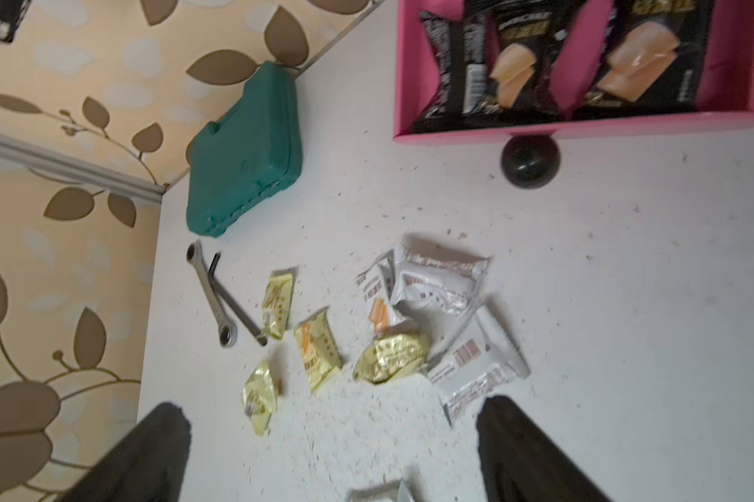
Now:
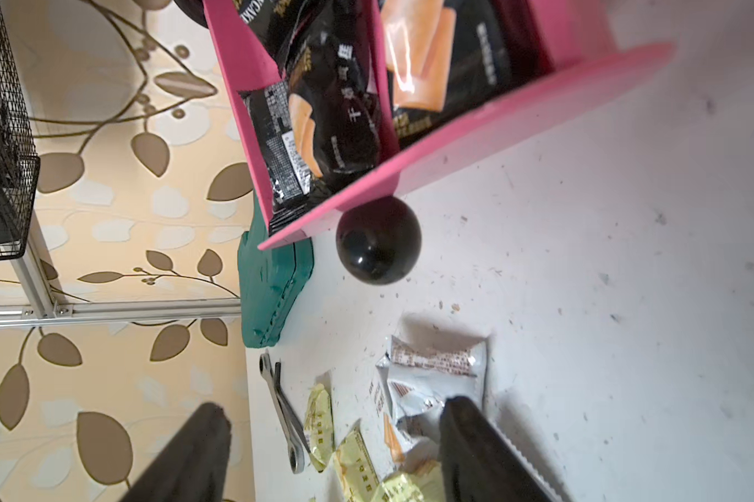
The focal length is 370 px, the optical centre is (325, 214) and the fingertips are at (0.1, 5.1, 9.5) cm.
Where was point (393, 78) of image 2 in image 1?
[609, 71]
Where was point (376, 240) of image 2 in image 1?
[539, 159]
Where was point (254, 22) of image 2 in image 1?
out of view
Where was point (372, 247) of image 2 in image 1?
[535, 163]
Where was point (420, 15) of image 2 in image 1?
[654, 47]
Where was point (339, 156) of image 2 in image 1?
[537, 100]
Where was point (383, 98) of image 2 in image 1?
[566, 74]
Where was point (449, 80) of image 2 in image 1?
[649, 88]
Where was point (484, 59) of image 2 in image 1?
[681, 87]
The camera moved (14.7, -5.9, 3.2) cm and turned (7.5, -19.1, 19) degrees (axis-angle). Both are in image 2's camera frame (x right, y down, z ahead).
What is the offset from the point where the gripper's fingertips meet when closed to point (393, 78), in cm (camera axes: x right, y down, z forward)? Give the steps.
In image 1: (609, 71)
Lens distortion: small
With the camera's turn undone = (609, 71) rotated by (-7.5, 19.1, -19) degrees = (759, -49)
Disparity in x = 759 - 393 = 366 px
Pixels from centre = 759 - 325 = 434 px
Depth = (focal length * move right - pixels from centre * move ahead) / disparity = (370 * 14.7 - 434 * 3.2) / 366 = (5439 - 1388.8) / 366 = 4050.2 / 366 = 11.1 cm
Right of the camera: about 2.0 cm
Down from the camera: about -3.8 cm
Offset = (right, down, depth) - fingertips = (2.0, -3.8, 11.1) - (0.1, 5.1, 9.5) = (1.9, -8.9, 1.6) cm
Is that point where the fingertips would close? no
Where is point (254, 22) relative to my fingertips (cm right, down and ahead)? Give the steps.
In image 1: out of view, so can't triangulate
Depth by eye: about 15.7 cm
Right of the camera: about -3.0 cm
Down from the camera: about -7.6 cm
Offset = (right, down, depth) - fingertips = (-3.0, -7.6, 15.7) - (0.1, 5.1, 9.5) = (-3.1, -12.7, 6.2) cm
Is that point where the fingertips would close? no
